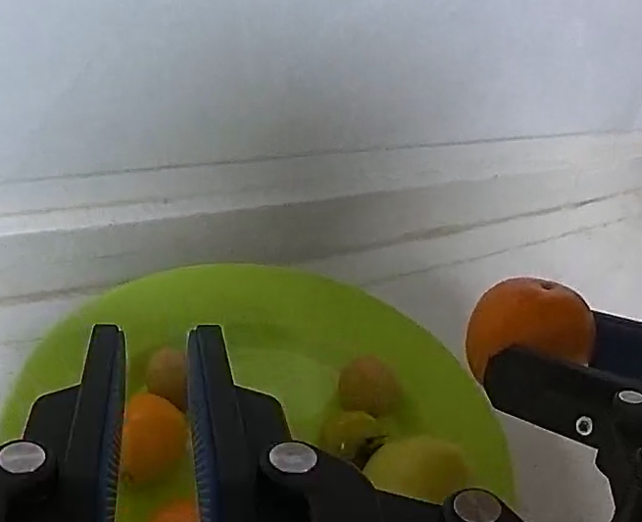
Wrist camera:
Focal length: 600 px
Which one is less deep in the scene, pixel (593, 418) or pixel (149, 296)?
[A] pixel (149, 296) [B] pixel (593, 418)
B
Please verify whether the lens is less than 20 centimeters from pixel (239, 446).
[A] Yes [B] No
A
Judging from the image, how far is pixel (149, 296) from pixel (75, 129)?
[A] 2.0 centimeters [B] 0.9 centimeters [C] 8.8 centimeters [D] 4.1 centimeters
C
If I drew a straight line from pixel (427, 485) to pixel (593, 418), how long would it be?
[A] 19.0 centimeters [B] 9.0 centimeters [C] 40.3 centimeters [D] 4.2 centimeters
B
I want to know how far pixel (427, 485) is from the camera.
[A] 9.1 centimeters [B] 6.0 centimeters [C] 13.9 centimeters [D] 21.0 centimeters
D
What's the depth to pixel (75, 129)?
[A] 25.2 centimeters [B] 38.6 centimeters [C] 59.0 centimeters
A
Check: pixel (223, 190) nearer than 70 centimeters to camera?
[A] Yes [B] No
A
